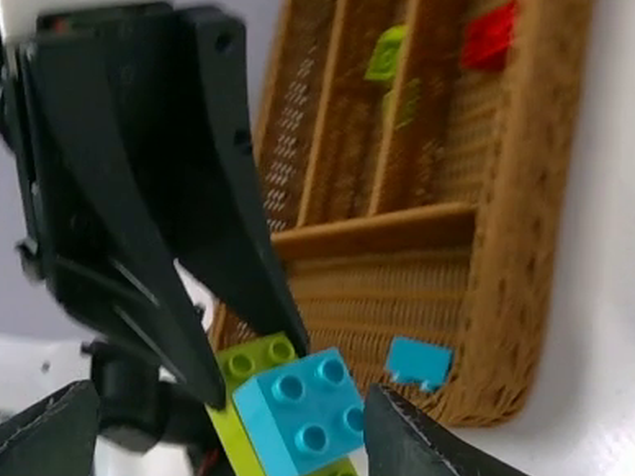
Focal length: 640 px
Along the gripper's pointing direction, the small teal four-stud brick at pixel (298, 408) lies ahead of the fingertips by 0.018m.
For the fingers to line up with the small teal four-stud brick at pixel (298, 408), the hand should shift 0.019m to the right.
